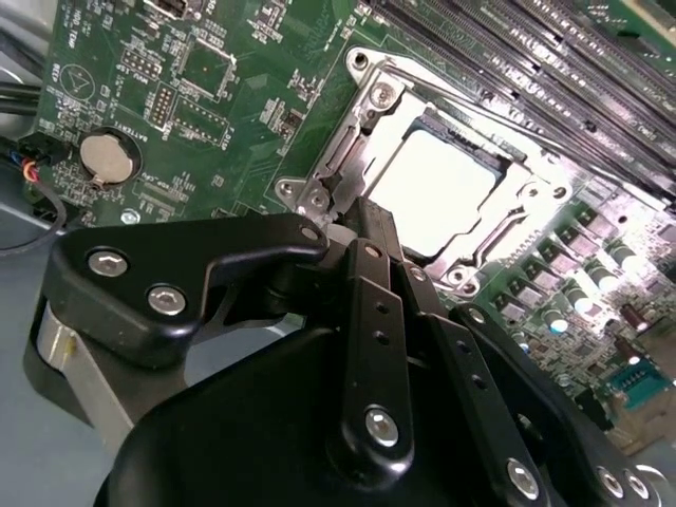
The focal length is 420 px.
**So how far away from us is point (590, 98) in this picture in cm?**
I'd estimate 14.4 cm.

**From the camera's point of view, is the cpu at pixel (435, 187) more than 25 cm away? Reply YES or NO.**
NO

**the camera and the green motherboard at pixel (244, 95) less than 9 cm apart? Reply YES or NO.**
NO

